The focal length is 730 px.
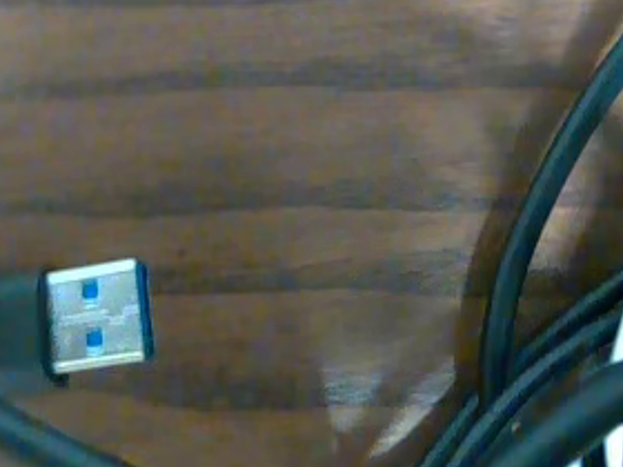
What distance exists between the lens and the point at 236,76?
4.13 inches

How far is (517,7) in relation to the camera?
4.42 inches

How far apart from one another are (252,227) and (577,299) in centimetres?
5.2

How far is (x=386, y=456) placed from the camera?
0.110 metres

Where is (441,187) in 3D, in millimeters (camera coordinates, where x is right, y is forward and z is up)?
(20, 111, 7)

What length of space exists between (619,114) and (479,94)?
0.078 ft

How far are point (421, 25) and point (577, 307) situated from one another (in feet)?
0.161

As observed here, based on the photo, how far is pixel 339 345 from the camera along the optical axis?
0.355 ft

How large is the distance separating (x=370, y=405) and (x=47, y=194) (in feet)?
0.185

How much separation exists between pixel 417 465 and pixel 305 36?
0.066 m

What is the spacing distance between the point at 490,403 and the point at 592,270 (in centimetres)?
2.8

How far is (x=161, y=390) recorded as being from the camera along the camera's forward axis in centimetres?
10.4

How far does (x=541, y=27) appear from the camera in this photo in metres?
0.113

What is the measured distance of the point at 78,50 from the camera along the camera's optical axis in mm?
101

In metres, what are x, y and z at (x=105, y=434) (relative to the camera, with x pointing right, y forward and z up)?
(-0.030, 0.102, -0.029)

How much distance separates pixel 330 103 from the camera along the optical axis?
107mm

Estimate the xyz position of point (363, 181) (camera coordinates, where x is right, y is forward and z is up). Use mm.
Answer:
(8, 109, 8)

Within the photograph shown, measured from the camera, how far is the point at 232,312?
10.5cm
